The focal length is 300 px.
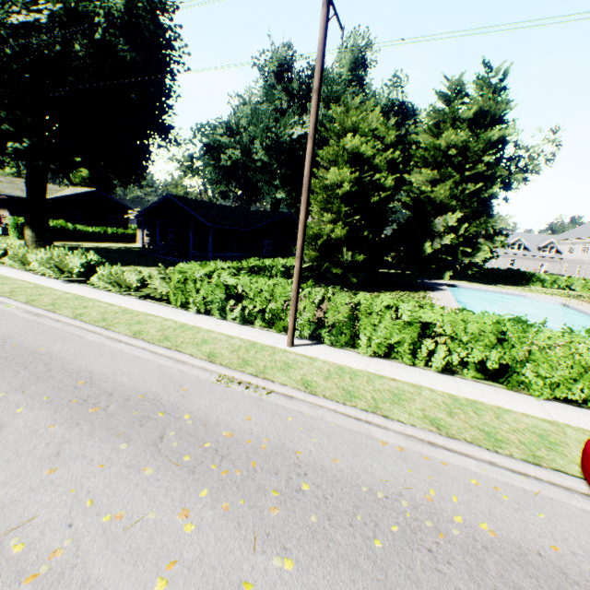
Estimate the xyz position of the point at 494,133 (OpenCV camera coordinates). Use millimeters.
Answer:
(22686, -18390, 33531)

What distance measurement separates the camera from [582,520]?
158 inches

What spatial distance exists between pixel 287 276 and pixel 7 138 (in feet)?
63.4

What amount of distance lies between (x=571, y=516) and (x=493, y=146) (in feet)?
135

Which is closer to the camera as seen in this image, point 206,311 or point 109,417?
point 109,417

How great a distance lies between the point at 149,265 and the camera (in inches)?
906

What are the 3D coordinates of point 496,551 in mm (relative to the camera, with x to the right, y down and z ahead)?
(2351, 2997, 3443)

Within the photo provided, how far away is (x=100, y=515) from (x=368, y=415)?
4348 millimetres

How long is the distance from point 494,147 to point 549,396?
124 ft

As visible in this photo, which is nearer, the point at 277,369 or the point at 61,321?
the point at 277,369

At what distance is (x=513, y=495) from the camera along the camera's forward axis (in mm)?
4301

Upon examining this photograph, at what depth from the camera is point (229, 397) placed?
6027mm

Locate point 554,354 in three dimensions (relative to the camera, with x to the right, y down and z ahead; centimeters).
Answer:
(598, 137, 680)

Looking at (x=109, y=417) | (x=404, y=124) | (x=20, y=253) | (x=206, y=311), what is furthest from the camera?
(x=404, y=124)

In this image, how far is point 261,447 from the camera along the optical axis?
471 centimetres

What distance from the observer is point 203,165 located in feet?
129

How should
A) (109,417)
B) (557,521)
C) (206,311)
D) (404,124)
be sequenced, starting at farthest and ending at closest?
(404,124)
(206,311)
(109,417)
(557,521)

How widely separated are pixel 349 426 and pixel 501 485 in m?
2.38

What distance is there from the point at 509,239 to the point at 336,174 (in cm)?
5698

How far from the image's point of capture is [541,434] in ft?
18.7

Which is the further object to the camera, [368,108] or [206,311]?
[368,108]

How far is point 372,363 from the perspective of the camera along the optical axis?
826 centimetres

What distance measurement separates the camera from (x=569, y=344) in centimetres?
693
